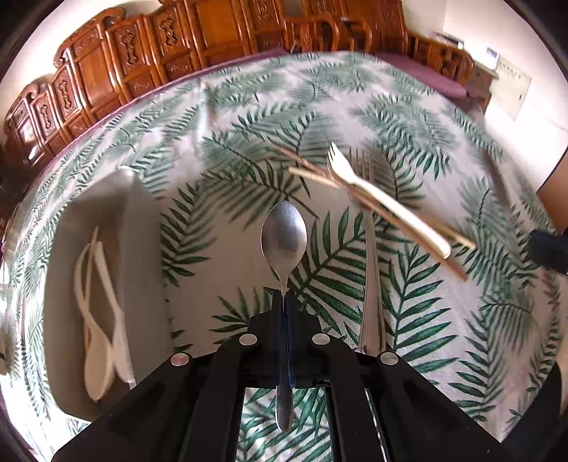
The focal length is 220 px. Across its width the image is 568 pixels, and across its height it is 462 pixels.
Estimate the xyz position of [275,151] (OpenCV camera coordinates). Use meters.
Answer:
(-0.009, -0.096, 0.218)

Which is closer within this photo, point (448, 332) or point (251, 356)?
point (251, 356)

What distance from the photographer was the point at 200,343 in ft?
0.44

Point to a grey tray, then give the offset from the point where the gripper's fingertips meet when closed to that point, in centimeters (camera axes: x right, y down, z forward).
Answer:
(142,227), offset (-11.1, -4.6, 1.5)

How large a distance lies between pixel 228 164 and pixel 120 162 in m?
0.20

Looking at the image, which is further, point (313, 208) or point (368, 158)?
point (368, 158)

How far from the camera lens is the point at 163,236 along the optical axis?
0.18 metres

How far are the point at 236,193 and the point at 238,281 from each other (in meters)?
0.08

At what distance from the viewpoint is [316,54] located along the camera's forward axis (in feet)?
1.38

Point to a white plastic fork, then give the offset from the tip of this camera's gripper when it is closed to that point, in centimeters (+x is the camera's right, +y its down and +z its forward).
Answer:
(373, 192), offset (7.5, -7.6, 3.9)

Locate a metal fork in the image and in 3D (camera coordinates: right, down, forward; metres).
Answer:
(371, 270), at (0.064, 0.021, 0.150)

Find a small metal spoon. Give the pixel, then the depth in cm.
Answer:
(284, 233), 13.6 cm

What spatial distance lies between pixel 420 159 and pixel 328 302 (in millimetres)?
198

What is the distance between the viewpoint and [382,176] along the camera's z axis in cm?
19.3

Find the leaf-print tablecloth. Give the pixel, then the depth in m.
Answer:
(444,320), 0.125 m

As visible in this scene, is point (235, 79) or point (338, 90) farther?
point (235, 79)

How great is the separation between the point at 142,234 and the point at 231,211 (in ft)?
0.26

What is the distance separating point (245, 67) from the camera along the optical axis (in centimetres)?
39.7

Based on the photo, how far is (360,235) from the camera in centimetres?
16.4

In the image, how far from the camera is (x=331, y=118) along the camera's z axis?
24.5 centimetres

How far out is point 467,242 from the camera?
0.15 metres

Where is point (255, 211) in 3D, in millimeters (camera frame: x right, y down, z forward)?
(-24, -26, 182)
